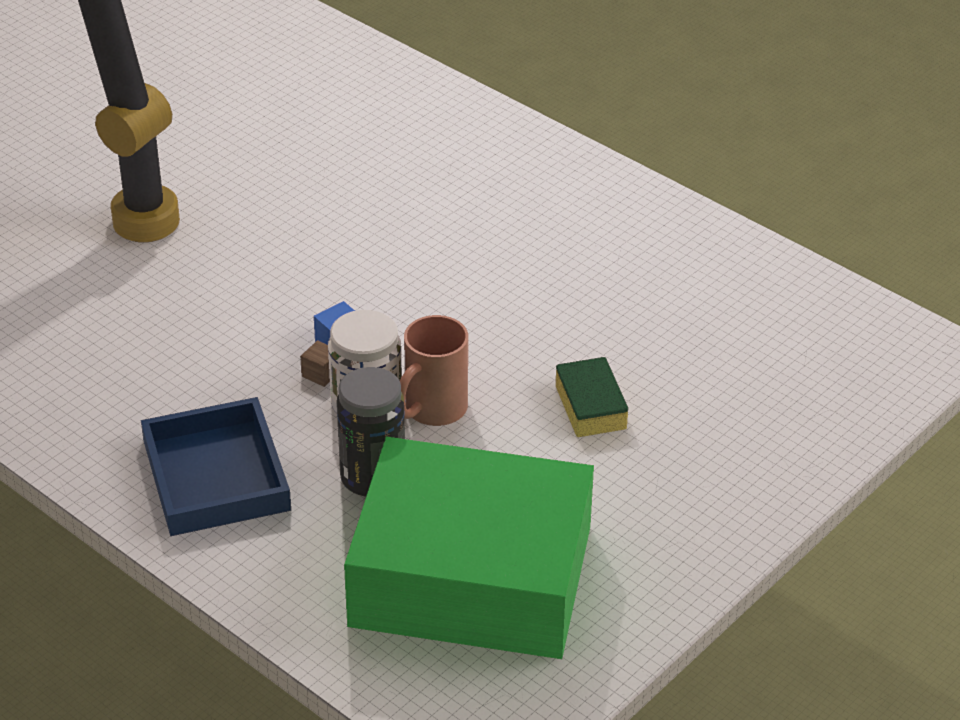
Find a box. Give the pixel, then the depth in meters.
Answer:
[470,547], 2.035 meters

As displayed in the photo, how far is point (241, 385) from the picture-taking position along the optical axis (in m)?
2.340

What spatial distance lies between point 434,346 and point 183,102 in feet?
2.090

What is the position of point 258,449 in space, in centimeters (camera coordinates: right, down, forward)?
(-23.4, 9.5, 226.0)

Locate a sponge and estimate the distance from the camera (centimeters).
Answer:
(591, 397), 228.1 centimeters

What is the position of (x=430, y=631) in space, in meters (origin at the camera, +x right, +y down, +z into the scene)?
(-0.048, 0.262, 2.057)

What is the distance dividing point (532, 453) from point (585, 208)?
1.423 ft

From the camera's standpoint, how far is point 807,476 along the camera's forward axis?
88.15 inches

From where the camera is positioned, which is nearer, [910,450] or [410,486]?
[410,486]

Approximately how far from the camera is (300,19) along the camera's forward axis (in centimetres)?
289.6

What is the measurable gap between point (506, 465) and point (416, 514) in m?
0.111

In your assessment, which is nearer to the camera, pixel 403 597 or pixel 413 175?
pixel 403 597

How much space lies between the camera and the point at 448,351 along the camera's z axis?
2306 mm

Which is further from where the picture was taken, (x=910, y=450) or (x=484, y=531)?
(x=910, y=450)

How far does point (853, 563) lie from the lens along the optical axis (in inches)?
117.93

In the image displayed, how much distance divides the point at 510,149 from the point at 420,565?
31.73 inches

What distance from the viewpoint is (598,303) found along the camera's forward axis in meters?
2.449

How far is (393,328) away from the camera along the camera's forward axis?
88.67 inches

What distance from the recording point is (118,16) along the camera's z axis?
2.366 metres
